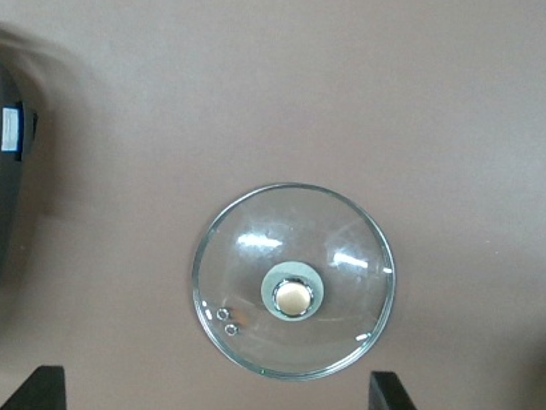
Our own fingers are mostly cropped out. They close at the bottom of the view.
hmm, the lid... left of my hand or right?
Right.
If the hand keeps moving straight where it points, how far until the fingertips are level with the lid?
39.3cm.
